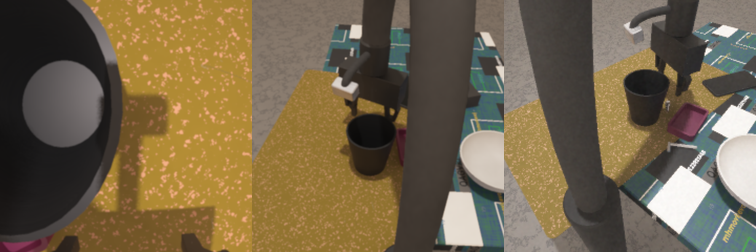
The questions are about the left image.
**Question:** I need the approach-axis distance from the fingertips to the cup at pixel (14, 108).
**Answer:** About 1.2 cm.

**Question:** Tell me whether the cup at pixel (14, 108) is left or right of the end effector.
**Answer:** Left.

